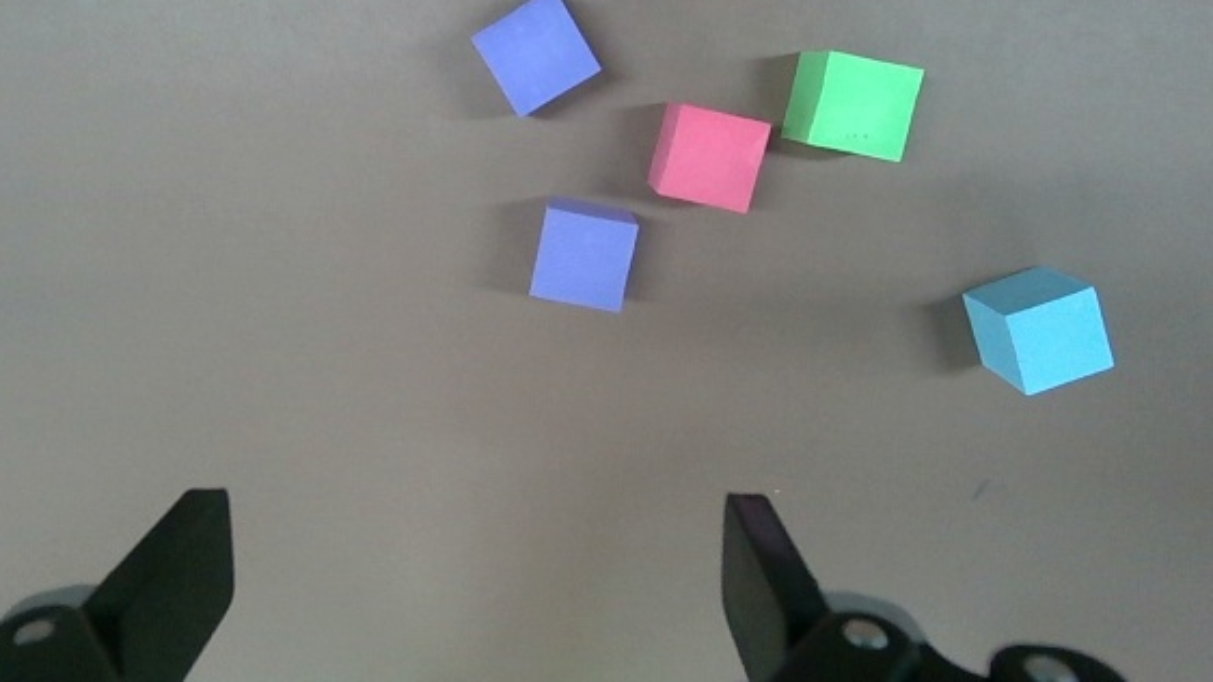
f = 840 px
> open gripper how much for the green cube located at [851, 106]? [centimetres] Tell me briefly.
The width of the green cube located at [851, 106] is 7.8cm.
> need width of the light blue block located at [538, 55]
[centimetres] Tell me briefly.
The light blue block located at [538, 55] is roughly 6.1cm across.
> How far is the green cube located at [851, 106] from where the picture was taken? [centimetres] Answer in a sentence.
The green cube located at [851, 106] has a depth from the camera of 52.7cm.
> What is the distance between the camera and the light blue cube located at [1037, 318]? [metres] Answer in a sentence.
Measured from the camera, the light blue cube located at [1037, 318] is 0.547m away.
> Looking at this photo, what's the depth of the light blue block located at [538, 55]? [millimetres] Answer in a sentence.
The light blue block located at [538, 55] appears at a camera distance of 526mm.
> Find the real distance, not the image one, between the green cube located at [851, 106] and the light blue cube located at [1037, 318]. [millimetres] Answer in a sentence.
The light blue cube located at [1037, 318] lies at a distance from the green cube located at [851, 106] of about 190mm.
